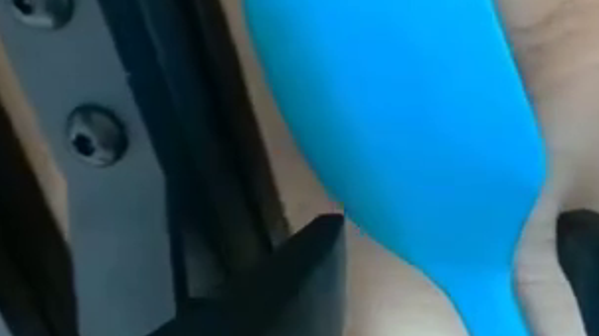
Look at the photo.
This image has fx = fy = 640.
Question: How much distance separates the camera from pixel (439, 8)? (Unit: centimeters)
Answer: 9

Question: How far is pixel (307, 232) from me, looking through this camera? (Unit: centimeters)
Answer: 10

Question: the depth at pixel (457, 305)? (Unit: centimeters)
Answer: 12

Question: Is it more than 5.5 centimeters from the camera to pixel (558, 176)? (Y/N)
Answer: Y.

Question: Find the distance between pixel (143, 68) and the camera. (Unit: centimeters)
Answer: 9

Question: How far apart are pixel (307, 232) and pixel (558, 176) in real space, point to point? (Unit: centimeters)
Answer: 4

